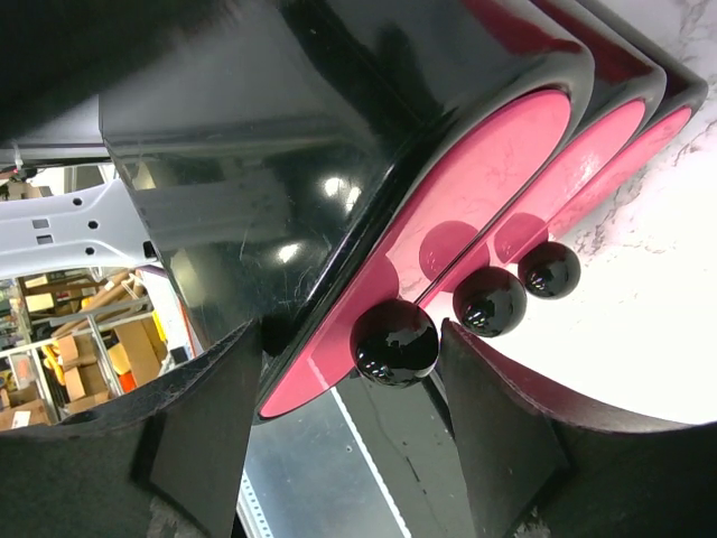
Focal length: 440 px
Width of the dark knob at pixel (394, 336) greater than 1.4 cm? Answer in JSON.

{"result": true}

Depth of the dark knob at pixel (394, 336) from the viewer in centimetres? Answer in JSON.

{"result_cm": 14.0}

